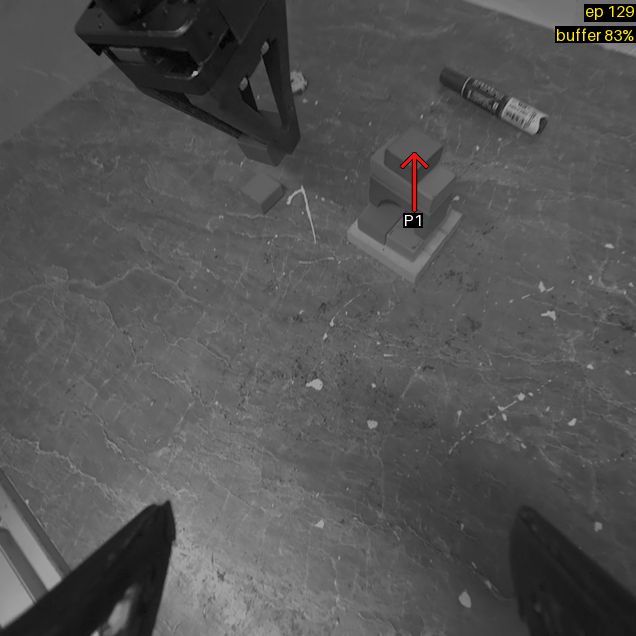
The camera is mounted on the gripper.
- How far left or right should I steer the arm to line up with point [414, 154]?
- right by 56 mm
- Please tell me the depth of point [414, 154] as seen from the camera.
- 254 mm
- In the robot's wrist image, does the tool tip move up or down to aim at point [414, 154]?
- up
